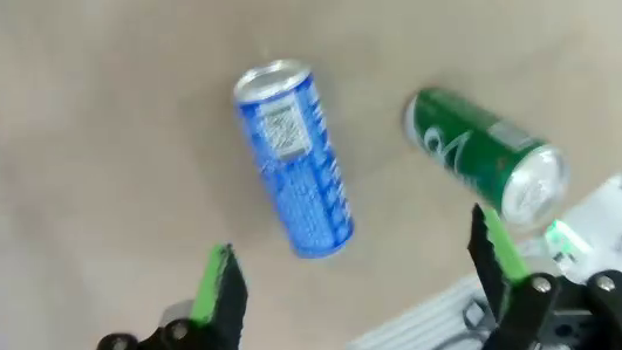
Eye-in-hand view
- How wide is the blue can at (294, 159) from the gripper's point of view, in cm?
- ~5.1 cm
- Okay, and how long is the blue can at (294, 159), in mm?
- ~143 mm
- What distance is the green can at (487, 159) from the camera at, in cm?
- ~24.0 cm
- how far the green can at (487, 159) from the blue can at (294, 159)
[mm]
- ~119 mm
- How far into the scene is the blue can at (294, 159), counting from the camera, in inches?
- ~10.5 in
